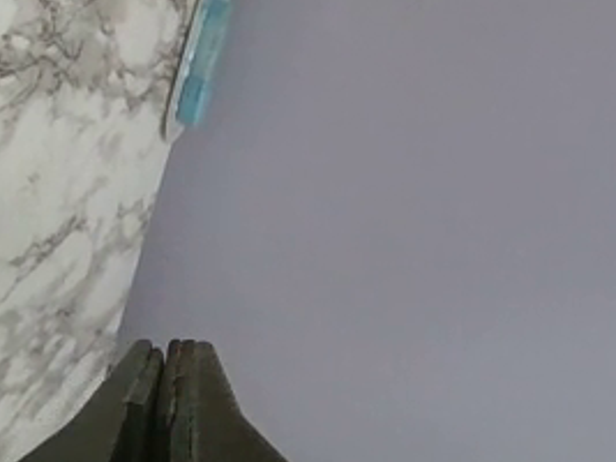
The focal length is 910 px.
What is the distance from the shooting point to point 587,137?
69.1cm

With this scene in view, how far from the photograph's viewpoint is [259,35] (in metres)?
0.72

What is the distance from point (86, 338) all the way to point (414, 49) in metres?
0.33

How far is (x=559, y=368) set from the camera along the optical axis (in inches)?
29.16

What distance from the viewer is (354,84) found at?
0.71 metres

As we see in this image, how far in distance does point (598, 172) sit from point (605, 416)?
0.20 m

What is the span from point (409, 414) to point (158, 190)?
0.29 meters

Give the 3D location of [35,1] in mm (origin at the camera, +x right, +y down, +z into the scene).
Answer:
(-122, -103, 395)

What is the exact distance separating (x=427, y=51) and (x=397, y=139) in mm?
70

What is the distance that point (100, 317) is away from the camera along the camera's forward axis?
0.69 meters

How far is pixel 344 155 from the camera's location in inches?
28.75

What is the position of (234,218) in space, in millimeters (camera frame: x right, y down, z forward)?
(-63, -11, 762)

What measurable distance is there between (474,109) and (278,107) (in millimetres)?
152

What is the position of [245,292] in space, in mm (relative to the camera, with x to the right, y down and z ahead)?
(-55, 53, 778)

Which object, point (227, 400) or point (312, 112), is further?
point (312, 112)

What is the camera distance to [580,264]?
71.6cm

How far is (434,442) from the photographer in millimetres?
779

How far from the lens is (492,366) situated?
0.75 m

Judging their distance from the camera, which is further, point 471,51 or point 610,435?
point 610,435

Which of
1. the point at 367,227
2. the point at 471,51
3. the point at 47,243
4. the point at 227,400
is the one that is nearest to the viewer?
the point at 227,400

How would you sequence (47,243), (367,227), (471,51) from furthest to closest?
(367,227)
(471,51)
(47,243)

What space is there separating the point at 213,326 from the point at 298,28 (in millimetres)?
266

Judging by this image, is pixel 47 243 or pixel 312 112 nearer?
pixel 47 243
